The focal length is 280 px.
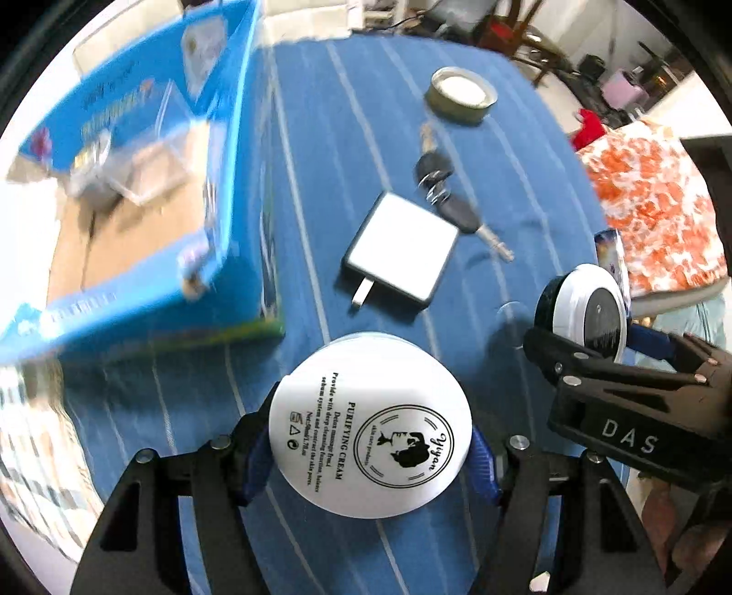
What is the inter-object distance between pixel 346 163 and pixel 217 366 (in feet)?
0.62

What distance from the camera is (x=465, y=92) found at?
0.22 m

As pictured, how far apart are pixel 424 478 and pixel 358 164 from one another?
0.733 ft

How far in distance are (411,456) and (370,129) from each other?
0.835ft

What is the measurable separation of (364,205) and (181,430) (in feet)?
0.76

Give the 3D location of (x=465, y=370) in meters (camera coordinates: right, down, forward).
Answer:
(0.073, 0.045, 0.200)

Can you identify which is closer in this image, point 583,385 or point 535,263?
point 583,385

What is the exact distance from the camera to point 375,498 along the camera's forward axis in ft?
0.27

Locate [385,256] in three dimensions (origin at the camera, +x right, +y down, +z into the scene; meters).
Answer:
(0.012, -0.035, 0.176)

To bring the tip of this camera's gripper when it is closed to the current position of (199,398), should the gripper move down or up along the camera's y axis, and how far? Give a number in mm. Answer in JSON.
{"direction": "down", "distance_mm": 31}

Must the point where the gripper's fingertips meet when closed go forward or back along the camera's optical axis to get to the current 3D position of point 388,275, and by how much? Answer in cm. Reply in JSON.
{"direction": "forward", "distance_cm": 4.4}

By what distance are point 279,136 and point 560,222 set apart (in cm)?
28.6

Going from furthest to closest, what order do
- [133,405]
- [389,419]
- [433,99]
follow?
1. [433,99]
2. [133,405]
3. [389,419]

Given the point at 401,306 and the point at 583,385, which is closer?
the point at 583,385

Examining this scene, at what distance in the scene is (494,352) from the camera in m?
0.20

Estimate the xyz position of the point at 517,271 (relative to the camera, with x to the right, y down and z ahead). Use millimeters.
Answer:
(129, -34, 215)

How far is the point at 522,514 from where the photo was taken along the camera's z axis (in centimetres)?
4.5

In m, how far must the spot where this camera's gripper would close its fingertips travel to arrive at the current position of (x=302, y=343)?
0.08

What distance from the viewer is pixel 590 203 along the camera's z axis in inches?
9.45

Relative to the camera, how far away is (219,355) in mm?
182

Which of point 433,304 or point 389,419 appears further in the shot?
point 433,304

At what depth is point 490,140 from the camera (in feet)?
0.76

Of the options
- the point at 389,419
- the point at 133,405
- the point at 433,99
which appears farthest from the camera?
the point at 433,99

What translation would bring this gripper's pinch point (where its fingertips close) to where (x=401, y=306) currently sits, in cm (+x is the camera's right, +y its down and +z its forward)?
(2.5, -3.8, 7.1)

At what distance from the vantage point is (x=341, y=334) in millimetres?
194

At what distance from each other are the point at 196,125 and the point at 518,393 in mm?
373

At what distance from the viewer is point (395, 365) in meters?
0.08
